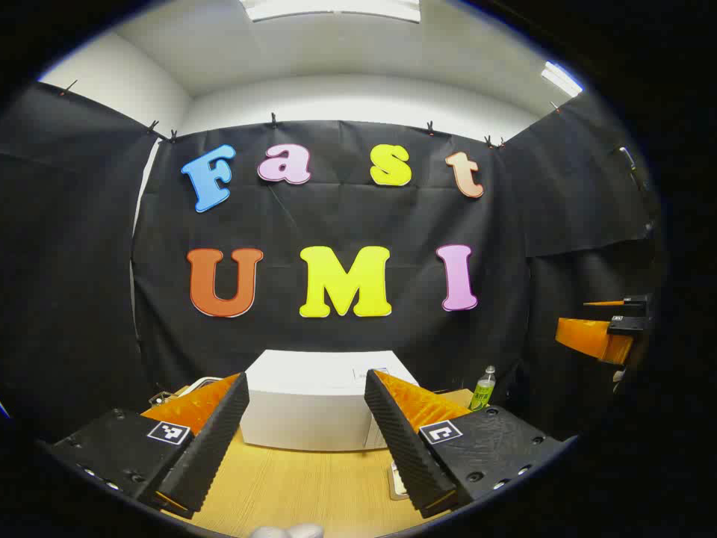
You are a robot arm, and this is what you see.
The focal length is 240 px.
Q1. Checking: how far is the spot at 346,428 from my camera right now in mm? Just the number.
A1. 396

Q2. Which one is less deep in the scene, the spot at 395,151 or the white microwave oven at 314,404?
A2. white microwave oven at 314,404

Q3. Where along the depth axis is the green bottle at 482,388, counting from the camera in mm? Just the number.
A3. 538

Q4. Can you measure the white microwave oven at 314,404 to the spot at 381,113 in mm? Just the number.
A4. 1334

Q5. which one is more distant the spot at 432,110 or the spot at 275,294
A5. spot at 432,110

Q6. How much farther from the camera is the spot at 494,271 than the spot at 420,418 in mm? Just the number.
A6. 826

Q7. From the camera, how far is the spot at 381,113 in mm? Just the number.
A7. 970

